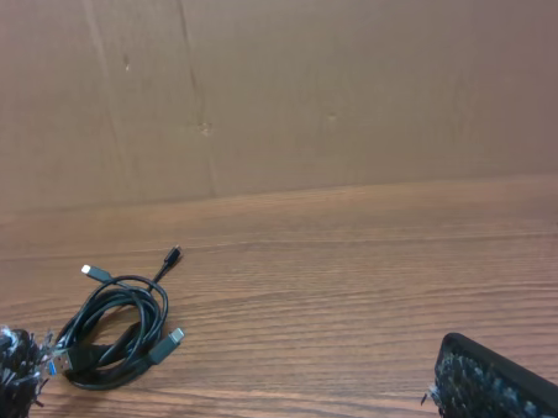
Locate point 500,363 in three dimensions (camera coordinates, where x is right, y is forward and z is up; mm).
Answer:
(42, 81, -30)

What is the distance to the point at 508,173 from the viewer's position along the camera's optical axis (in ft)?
2.004

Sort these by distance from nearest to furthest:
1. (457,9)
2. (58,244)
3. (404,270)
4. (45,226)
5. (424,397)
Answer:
(424,397), (404,270), (457,9), (58,244), (45,226)

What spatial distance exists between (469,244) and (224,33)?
1.359 ft

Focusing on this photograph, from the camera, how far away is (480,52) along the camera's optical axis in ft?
1.793

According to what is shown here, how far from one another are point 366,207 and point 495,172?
0.212 meters

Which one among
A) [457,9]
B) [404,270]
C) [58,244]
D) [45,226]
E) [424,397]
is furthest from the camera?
[45,226]

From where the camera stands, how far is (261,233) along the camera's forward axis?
0.531 meters

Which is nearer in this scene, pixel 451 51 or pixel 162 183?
pixel 451 51

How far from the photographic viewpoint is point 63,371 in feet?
1.073

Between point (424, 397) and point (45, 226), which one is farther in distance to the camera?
point (45, 226)

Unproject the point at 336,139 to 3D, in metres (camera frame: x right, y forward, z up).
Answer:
(0.084, 0.609, 0.103)

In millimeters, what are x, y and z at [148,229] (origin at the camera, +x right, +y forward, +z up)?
(-192, 575, -31)

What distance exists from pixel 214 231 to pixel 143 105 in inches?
9.10

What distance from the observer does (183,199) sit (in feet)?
2.181

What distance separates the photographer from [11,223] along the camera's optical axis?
2.168ft

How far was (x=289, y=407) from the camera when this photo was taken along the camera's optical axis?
11.59 inches

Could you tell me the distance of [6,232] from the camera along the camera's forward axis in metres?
0.625

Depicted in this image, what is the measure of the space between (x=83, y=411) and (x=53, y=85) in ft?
1.645

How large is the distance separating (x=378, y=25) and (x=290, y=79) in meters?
0.133

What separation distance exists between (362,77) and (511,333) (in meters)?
0.373

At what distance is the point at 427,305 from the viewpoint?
377 millimetres

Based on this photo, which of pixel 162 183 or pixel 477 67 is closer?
pixel 477 67
